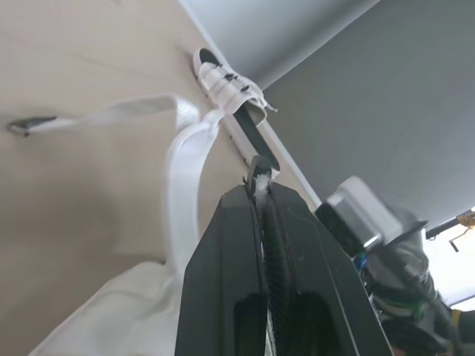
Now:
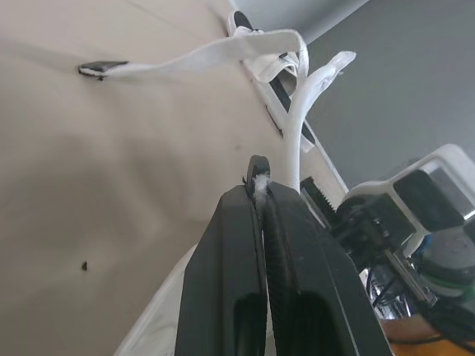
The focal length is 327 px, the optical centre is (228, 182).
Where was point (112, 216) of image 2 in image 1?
[25, 260]
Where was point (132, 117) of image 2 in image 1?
[64, 165]
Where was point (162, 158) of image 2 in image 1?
[93, 200]
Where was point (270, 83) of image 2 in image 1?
[234, 115]
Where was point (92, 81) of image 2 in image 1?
[20, 137]
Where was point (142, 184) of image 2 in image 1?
[64, 227]
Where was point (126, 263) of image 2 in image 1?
[33, 303]
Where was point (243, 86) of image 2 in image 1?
hidden
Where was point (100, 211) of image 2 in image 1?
[13, 256]
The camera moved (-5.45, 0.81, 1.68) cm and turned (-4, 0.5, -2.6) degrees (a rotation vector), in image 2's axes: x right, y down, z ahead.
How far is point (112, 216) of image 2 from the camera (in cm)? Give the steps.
In image 1: (25, 260)
Lens distortion: small
Without the rotation = (25, 260) rotated by (4, -0.5, 2.6) degrees = (21, 227)
Parallax in x = 21 - 112 = -91 px
Pixels from centre = 21 - 228 = -207 px
Depth = (focal length * move right - pixels from centre * move ahead) / parallax = (327 * (-5.45) - (-207) * 1.68) / (-91) = (-1782.15 - (-347.76)) / (-91) = -1434.39 / (-91) = 15.8 cm
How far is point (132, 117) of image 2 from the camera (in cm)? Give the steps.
In image 1: (64, 165)
Lens distortion: small
Without the rotation = (64, 165) rotated by (4, -0.5, 2.6) degrees = (61, 134)
Parallax in x = 61 - 132 = -71 px
Pixels from centre = 61 - 228 = -167 px
Depth = (focal length * move right - pixels from centre * move ahead) / parallax = (327 * (-5.45) - (-167) * 1.68) / (-71) = (-1782.15 - (-280.56)) / (-71) = -1501.59 / (-71) = 21.1 cm
